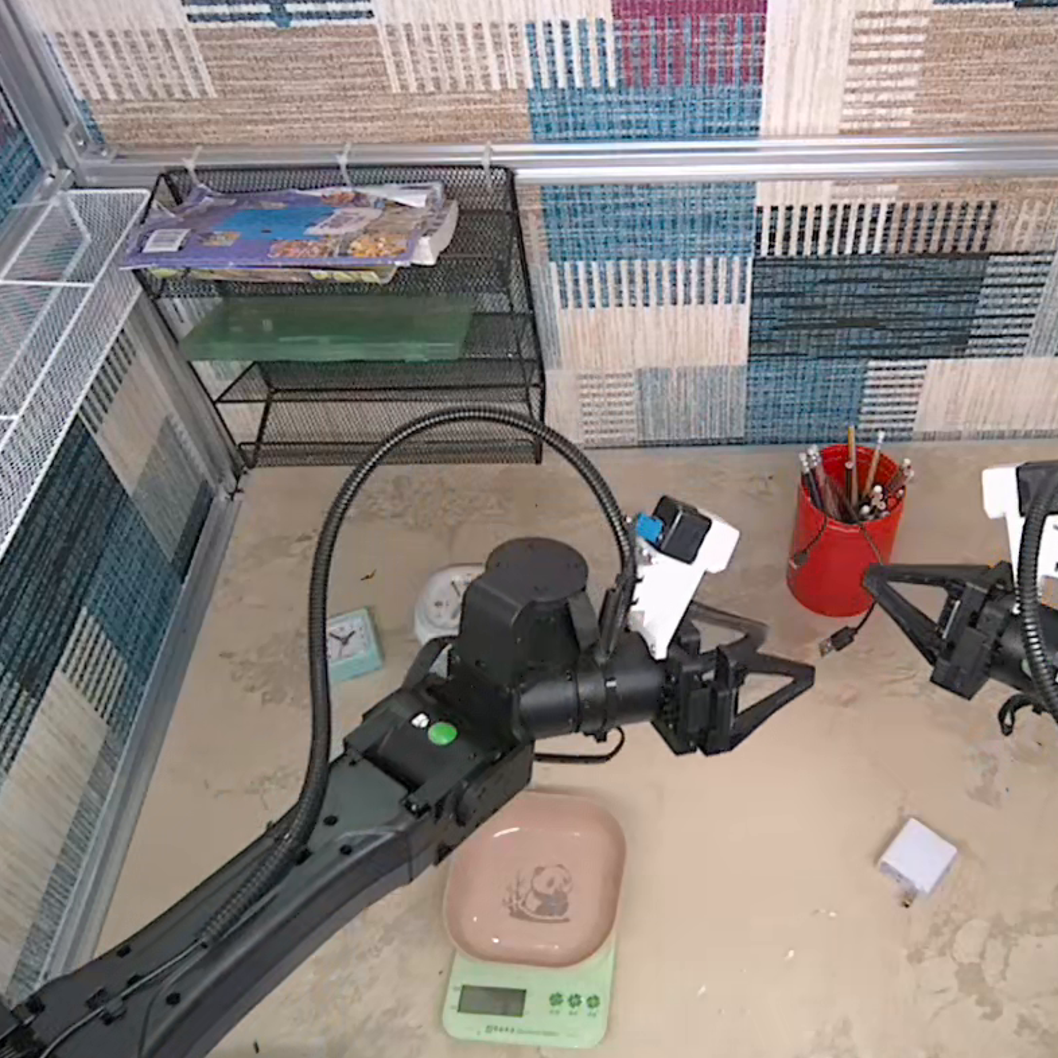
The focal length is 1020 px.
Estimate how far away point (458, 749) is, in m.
0.546
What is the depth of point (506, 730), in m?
0.573
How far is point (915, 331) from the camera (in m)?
1.153
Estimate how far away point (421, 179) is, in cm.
94.5
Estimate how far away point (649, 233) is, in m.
1.049
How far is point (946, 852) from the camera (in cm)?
89.0
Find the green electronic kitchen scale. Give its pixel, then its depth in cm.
(575, 1000), 81.7 cm
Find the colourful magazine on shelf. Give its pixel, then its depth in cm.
(299, 228), 84.3 cm
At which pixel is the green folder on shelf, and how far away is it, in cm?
(233, 327), 101.5 cm
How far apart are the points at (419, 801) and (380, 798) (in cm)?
2.0
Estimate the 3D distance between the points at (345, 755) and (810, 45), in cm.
71.9
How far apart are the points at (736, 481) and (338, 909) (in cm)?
80.0
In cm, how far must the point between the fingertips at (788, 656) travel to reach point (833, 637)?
4.4
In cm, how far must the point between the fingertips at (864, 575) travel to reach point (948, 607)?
6.4
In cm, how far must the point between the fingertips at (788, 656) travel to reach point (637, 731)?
11.6
